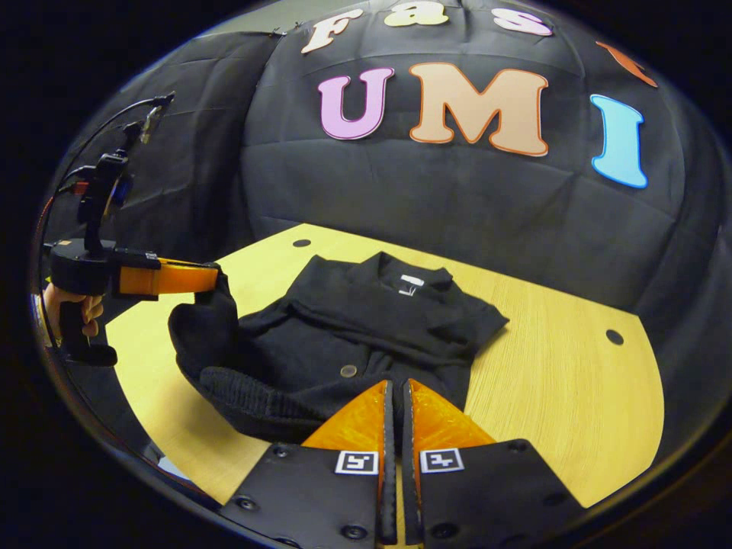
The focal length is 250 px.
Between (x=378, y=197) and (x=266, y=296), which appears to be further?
(x=378, y=197)

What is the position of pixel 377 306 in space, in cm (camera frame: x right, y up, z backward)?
(1.6, -5.2, -35.9)

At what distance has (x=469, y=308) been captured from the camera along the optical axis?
1.299ft

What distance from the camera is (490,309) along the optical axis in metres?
0.38

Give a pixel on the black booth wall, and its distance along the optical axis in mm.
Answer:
[441, 197], 635 mm

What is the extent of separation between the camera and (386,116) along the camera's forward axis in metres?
0.60

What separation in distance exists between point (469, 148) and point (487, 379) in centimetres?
59.2

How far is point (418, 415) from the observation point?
95mm

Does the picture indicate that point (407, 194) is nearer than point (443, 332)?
No

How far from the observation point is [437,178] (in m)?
0.62

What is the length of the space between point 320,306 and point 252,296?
0.588 ft

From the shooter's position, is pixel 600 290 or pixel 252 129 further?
pixel 252 129

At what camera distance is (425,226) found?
69.7 cm

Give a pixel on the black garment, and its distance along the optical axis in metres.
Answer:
(367, 335), 0.319 metres

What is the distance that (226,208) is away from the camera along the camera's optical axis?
0.95 meters

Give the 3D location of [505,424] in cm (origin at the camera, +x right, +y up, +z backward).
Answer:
(15.9, -19.4, -20.8)

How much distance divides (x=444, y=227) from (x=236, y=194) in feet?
2.86

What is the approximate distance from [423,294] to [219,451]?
1.317 ft

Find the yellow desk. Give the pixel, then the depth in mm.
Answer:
[564,365], 281 mm

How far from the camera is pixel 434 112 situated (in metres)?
0.52
